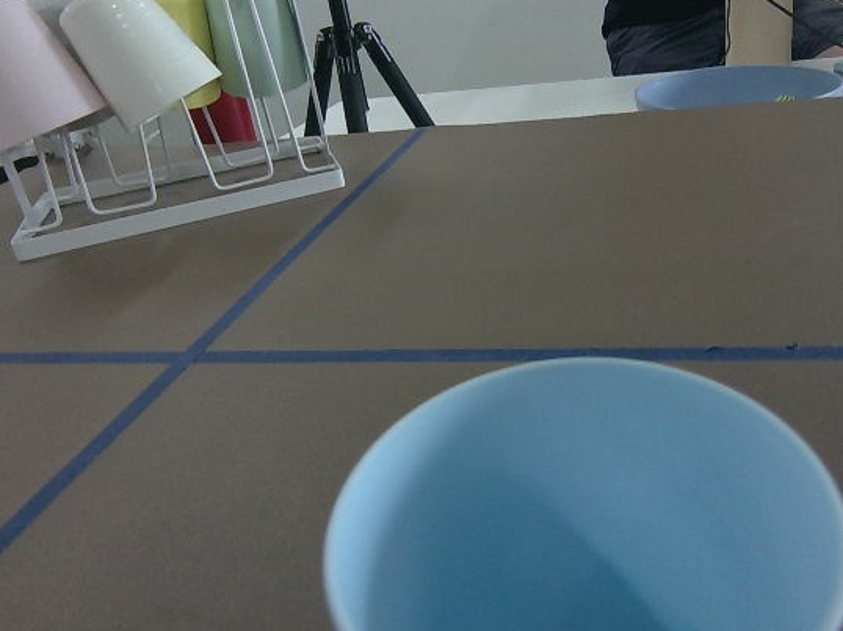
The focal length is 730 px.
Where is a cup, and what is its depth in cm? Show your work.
Position in the image: (253, 21)
Endpoints: (214, 40), (295, 24)
Size in the image = √((295 - 214)² + (40 - 24)²) = 83 px
Real size ≈ 6.0 cm
Depth = focal length × real size / size in the image = 730 × 6.0 / 83 = 52.8 cm
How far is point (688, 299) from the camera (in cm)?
33.6
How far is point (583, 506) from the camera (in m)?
0.14
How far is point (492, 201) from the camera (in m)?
0.49
